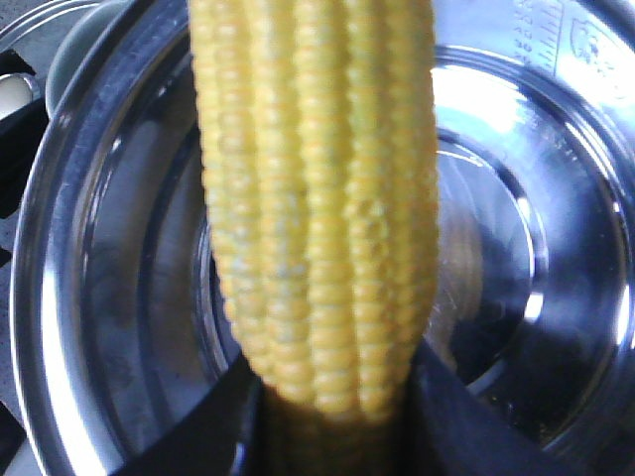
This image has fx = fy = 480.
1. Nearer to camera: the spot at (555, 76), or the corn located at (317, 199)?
The closer one is the corn located at (317, 199).
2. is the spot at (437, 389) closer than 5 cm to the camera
no
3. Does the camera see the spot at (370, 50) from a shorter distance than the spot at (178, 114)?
yes
